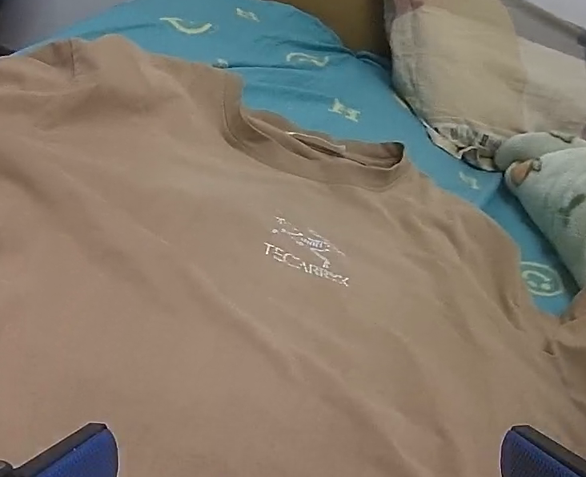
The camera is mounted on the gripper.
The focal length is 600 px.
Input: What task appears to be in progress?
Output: Possibly folding or handling laundry
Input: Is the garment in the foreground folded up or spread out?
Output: Spread out
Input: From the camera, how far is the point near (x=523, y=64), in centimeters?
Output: 93.1 centimetres
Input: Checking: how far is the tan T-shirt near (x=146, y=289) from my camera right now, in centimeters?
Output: 30.7 centimetres
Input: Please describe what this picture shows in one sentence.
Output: A tan T-shirt with a small white logo and lettering on the chest lies on a blue patterned sheet, with other soft, light-coloured fabric items behind it and two blue gripper fingers at the bottom edge.
